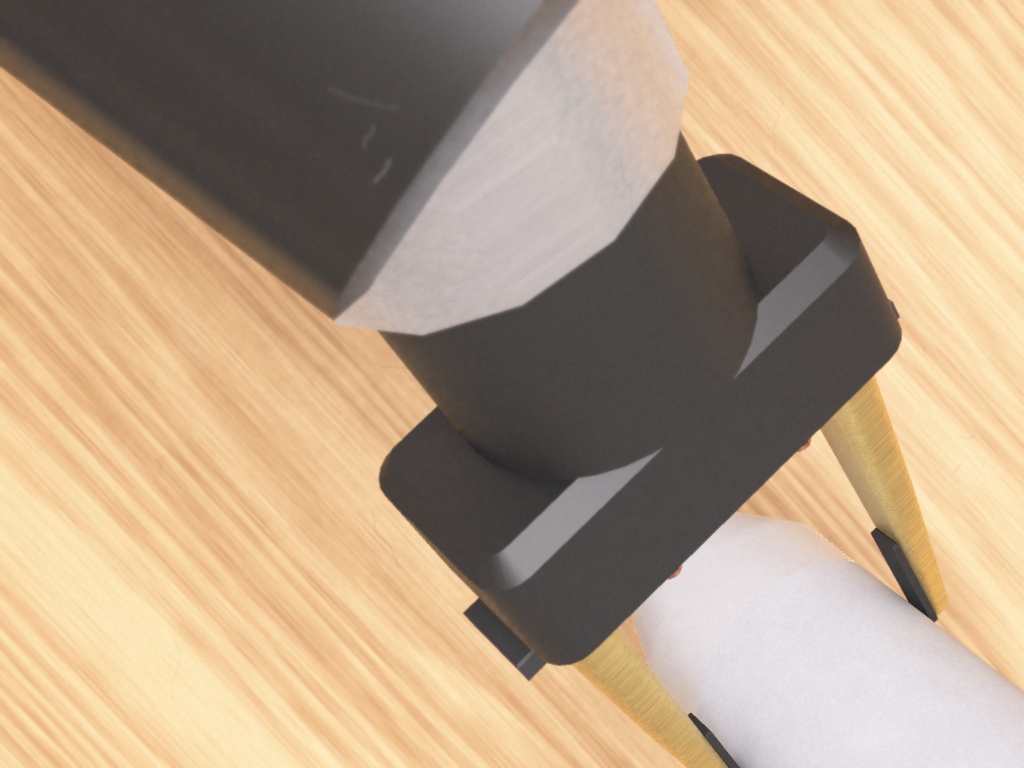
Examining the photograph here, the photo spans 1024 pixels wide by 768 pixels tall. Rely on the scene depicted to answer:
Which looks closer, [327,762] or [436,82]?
[436,82]

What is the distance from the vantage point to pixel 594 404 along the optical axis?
296 mm

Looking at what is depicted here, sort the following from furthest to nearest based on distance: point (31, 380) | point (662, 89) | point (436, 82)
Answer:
point (31, 380) > point (662, 89) > point (436, 82)

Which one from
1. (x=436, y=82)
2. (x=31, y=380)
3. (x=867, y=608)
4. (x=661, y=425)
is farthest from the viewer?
(x=31, y=380)

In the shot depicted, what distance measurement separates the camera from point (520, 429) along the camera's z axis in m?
0.30

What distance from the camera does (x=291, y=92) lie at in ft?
0.68

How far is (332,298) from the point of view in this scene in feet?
0.76

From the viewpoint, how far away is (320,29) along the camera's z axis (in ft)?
0.67

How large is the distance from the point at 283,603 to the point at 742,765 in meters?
0.22

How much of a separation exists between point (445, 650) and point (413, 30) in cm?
42.1

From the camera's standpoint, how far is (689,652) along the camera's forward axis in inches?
17.00

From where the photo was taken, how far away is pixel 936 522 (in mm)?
599

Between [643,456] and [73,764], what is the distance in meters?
0.36

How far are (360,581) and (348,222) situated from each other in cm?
39.6

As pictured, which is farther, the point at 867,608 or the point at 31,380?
the point at 31,380

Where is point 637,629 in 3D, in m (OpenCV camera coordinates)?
(0.031, 0.060, 0.458)

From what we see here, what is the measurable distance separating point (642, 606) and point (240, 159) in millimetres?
256

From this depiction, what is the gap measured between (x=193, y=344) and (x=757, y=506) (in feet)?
0.62

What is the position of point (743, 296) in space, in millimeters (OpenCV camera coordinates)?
(38, -15, 310)

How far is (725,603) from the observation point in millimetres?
428

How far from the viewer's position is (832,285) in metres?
0.32

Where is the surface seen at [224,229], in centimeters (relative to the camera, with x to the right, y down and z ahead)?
(-3.7, -2.0, 23.9)
